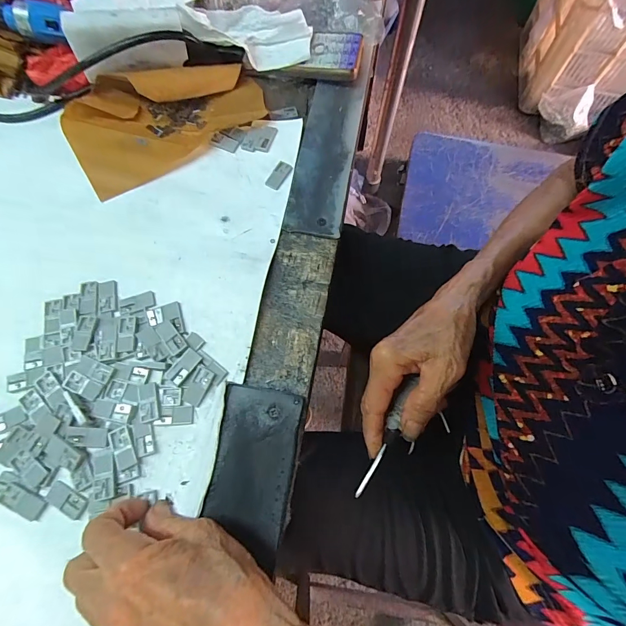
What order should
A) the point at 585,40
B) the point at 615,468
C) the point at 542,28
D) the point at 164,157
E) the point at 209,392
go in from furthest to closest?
the point at 542,28
the point at 585,40
the point at 164,157
the point at 209,392
the point at 615,468

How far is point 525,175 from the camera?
1.046 metres

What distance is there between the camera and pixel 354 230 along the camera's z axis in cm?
42.8

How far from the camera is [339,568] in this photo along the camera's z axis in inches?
12.38

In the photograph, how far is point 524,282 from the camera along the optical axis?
27.9 cm

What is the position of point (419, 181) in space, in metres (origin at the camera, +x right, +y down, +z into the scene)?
(0.298, -0.370, 1.030)

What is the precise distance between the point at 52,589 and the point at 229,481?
0.126 metres

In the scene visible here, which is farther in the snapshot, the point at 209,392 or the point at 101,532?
the point at 209,392

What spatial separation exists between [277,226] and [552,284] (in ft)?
0.722

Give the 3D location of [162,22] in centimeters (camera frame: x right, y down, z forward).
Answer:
(-14.3, -27.6, 34.8)

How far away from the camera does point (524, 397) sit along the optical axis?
0.264m

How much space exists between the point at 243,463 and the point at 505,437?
0.184 metres

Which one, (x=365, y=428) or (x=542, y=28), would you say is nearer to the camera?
(x=365, y=428)

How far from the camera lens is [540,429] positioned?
25.0 centimetres

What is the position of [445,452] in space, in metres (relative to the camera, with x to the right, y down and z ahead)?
(0.120, 0.126, 0.333)

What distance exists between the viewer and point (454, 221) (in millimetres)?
983

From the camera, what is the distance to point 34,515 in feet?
0.799

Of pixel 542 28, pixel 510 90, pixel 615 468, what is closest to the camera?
pixel 615 468

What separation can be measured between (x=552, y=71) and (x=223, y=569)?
5.058 feet

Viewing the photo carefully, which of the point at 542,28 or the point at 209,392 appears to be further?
the point at 542,28

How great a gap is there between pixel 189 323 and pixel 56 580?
18.2 centimetres

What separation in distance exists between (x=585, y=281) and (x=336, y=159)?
0.230 meters

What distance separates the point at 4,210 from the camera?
34.5cm
